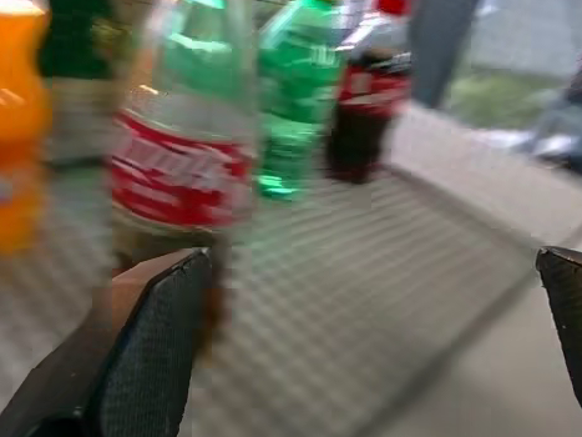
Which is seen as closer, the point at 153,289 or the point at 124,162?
the point at 153,289

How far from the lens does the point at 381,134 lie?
0.417 meters

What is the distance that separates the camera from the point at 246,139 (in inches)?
6.95

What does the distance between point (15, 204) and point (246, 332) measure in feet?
0.402

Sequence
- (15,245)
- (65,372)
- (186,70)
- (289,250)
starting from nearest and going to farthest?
(65,372), (186,70), (15,245), (289,250)

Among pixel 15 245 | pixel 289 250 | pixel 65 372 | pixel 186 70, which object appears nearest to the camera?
pixel 65 372

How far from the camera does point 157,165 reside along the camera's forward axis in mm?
174

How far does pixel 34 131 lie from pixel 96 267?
7.4cm

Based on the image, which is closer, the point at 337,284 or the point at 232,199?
the point at 232,199

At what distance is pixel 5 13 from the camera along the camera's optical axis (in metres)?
0.200

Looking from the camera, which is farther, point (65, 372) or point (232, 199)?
point (232, 199)

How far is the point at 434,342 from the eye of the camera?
0.266 metres

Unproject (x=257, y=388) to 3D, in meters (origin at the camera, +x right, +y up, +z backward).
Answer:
(-0.014, -0.074, -0.214)

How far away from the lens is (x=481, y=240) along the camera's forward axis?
396 millimetres

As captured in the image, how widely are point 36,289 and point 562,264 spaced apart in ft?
0.742

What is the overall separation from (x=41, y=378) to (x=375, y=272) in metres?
0.271

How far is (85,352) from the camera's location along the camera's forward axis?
65 mm

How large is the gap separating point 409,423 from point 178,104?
16.4 centimetres

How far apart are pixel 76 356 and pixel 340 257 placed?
0.270 meters

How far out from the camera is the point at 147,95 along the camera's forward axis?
0.170 metres

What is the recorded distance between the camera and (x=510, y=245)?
0.396 metres

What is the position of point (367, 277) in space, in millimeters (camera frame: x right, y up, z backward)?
(49, -38, -312)

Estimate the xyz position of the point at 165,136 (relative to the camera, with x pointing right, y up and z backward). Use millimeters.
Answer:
(-42, 28, -170)
